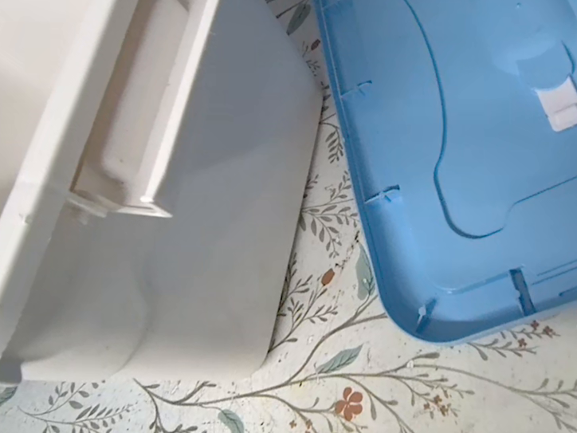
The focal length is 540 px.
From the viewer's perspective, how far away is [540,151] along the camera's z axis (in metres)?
0.262

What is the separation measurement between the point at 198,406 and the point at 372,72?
21.8cm

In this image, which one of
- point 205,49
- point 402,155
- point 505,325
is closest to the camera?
point 205,49

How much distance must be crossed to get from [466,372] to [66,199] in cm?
18.6

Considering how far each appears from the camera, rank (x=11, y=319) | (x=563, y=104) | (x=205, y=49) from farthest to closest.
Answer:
(x=563, y=104), (x=205, y=49), (x=11, y=319)

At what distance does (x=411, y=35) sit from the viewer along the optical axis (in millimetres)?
334

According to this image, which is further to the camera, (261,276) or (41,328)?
(261,276)

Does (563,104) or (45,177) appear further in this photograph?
(563,104)

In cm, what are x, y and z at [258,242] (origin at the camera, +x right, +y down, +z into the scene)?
(-1.3, 1.2, 29.7)

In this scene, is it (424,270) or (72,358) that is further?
(424,270)

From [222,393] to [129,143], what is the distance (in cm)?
18.3

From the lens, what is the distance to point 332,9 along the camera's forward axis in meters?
0.375

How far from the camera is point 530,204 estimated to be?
0.256 m

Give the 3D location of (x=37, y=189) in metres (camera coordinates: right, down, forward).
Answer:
(-0.072, -0.008, 0.181)

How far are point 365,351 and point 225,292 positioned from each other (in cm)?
7.9

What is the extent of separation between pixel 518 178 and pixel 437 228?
50 mm

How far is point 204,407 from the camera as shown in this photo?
33.5 centimetres

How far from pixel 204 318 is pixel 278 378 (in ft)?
0.238

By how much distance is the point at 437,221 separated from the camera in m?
0.284

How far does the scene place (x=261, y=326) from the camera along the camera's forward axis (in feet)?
1.006

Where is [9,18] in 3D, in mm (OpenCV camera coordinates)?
(-184, -127, 415)

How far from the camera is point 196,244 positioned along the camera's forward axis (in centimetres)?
25.4

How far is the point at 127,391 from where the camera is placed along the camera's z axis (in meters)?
0.372
